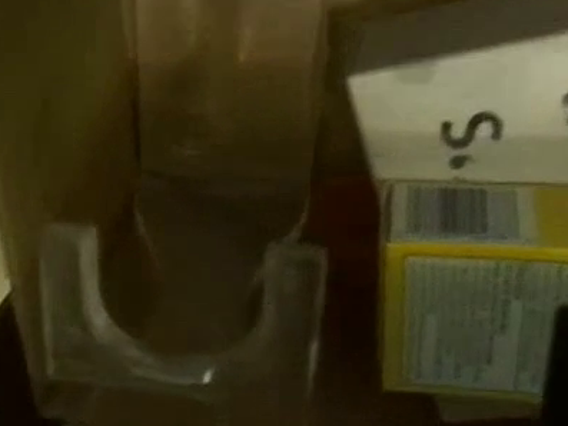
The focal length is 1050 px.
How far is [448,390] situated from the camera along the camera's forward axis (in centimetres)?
28.7

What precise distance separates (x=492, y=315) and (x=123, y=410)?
9.8 centimetres

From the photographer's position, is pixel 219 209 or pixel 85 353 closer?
pixel 85 353

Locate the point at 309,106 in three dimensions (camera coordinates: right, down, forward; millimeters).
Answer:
(6, -29, 295)

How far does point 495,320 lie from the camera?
0.891 ft

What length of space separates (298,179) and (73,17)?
4.03 inches

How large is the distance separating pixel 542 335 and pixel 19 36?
0.151 m

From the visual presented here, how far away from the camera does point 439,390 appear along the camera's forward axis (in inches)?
11.28

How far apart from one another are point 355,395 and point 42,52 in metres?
0.142

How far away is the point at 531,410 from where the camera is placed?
0.292 m

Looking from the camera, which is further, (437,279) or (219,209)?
(219,209)

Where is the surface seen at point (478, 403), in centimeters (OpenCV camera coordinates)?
(5.0, 5.1, 29.4)

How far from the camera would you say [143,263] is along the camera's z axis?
0.952 ft

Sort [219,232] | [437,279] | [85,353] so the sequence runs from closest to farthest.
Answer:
[85,353] → [437,279] → [219,232]

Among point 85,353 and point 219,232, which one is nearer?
point 85,353

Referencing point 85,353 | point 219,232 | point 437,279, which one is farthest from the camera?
point 219,232

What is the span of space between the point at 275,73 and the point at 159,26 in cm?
3.4

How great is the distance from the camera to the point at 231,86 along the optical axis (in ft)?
0.959

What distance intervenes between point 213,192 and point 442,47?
3.41 inches

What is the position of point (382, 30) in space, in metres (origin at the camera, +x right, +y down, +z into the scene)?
(0.024, -0.046, 0.275)

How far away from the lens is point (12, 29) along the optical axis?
0.621 ft

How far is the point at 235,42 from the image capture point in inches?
11.18

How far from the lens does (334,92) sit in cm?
29.2
